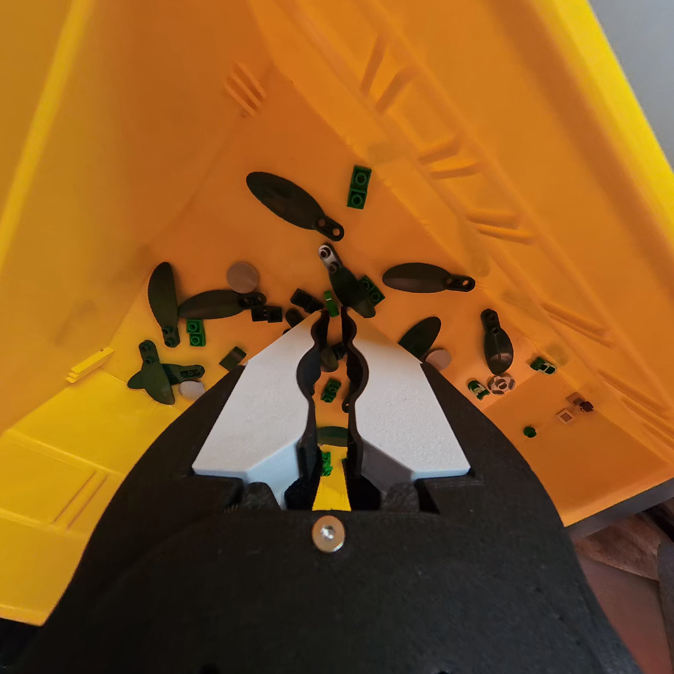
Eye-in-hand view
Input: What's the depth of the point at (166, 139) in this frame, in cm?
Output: The point at (166, 139) sits about 8.7 centimeters away.
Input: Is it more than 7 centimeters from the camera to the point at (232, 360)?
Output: Yes
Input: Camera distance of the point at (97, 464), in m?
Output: Roughly 0.142 meters.
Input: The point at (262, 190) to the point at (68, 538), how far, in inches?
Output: They're about 6.7 inches apart.
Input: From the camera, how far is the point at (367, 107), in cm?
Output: I'd say 7.9 centimeters.
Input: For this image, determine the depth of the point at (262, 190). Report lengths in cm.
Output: The point at (262, 190) sits about 12.4 centimeters away.
